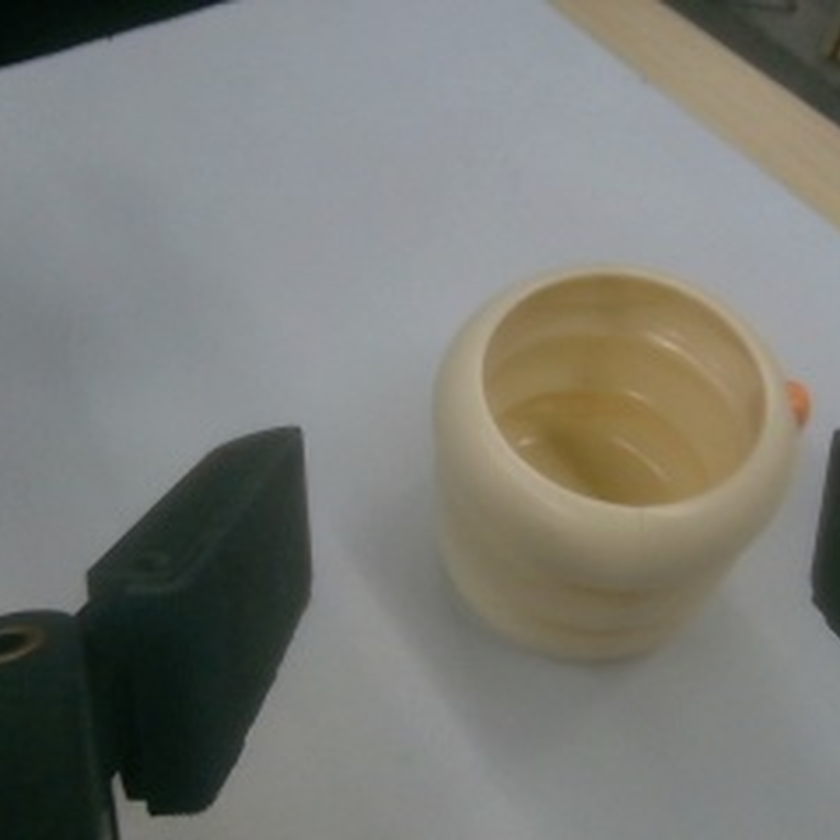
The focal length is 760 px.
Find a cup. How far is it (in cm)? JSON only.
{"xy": [621, 418], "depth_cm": 27.2}
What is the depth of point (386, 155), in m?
0.413
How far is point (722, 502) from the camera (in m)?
0.200
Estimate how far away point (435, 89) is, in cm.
44.8
